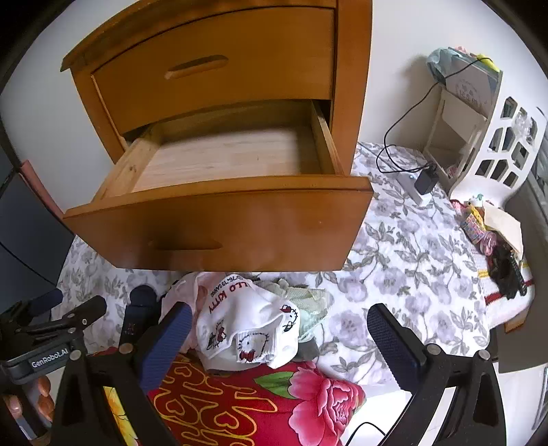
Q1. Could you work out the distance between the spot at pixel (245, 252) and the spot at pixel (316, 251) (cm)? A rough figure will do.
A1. approx. 8 centimetres

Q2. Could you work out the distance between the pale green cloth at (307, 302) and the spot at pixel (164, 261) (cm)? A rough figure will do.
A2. approx. 21 centimetres

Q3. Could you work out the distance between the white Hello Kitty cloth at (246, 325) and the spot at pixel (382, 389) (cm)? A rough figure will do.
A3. approx. 28 centimetres

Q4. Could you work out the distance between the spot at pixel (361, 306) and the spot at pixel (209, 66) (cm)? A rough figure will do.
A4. approx. 47 centimetres

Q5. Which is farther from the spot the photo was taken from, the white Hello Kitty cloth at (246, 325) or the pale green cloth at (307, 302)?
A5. the pale green cloth

